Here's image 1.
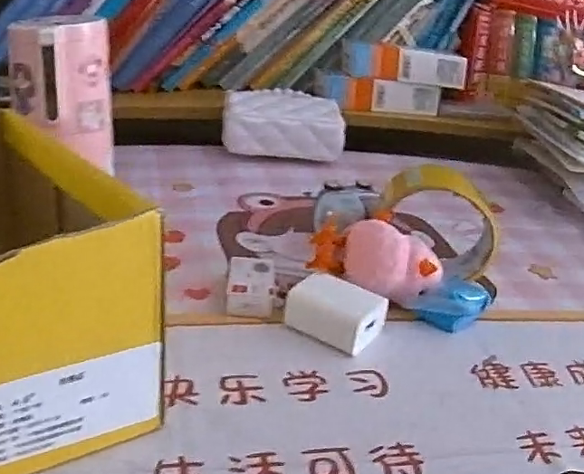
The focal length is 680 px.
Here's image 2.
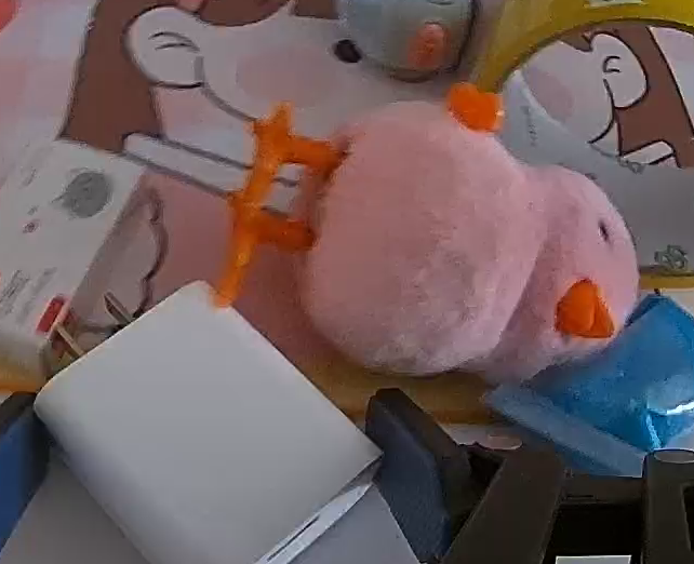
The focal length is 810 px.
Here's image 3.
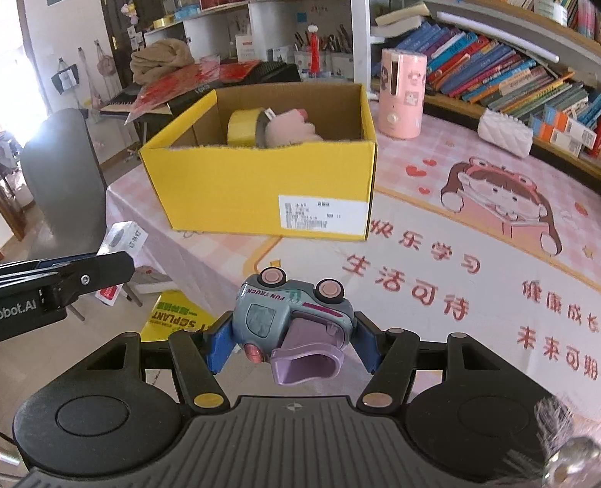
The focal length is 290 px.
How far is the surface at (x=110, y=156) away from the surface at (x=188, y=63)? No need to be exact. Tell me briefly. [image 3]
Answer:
Roughly 175 centimeters.
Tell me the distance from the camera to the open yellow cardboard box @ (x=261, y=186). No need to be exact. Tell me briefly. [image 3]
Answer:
It's about 27 centimeters away.
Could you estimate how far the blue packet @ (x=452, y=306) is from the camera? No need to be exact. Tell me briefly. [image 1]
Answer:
Around 43 centimeters.
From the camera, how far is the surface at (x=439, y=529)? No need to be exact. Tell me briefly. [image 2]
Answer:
The depth is 11 centimeters.
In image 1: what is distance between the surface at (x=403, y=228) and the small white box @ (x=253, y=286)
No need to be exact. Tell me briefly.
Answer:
Around 20 centimeters.
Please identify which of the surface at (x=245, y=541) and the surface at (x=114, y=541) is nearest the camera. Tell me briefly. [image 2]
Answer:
The closer one is the surface at (x=245, y=541).
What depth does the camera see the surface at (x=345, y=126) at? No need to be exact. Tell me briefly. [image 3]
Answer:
Close to 41 centimeters.
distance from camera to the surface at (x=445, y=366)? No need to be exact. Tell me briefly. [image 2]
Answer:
Looks like 16 centimeters.
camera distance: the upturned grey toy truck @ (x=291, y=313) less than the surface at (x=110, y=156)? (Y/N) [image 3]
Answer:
Y
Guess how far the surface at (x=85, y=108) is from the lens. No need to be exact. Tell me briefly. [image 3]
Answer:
Roughly 170 centimeters.
